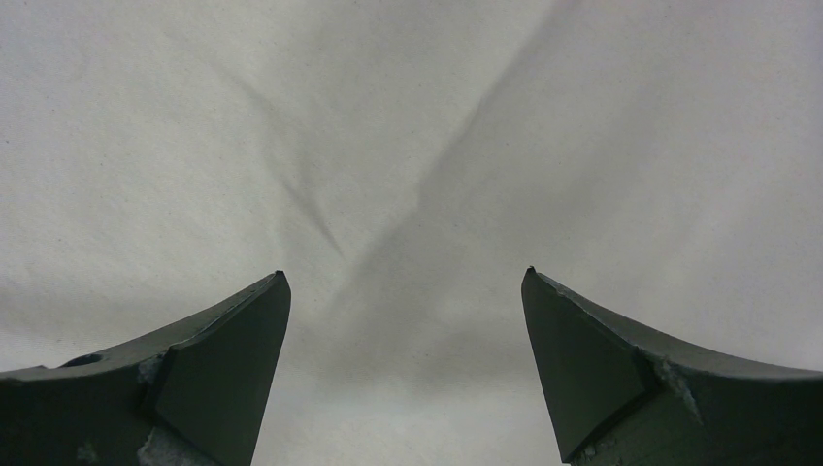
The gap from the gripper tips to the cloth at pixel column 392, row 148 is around 8.3cm.
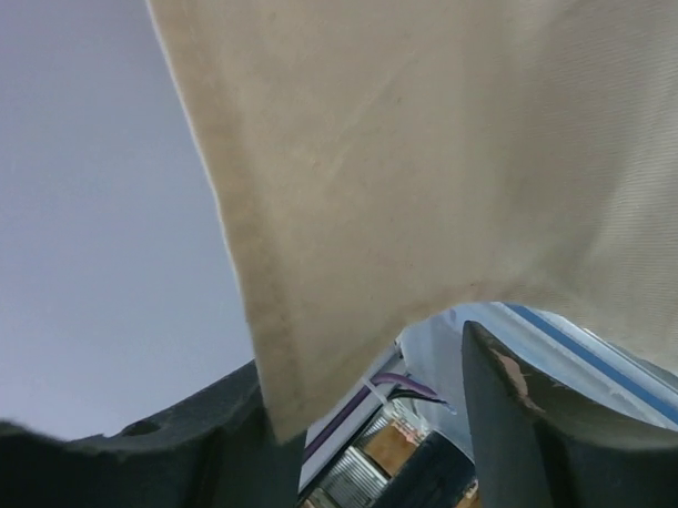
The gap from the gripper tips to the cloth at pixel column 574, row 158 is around 7.2cm.
